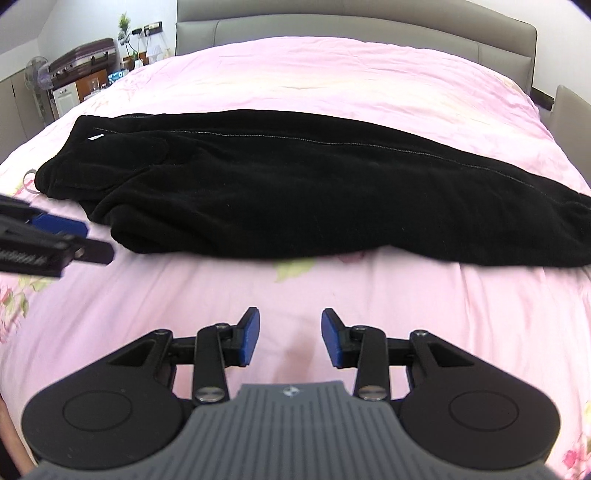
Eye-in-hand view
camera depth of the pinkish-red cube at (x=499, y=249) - not in this picture
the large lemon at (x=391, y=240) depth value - not found
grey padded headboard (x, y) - (x=368, y=29)
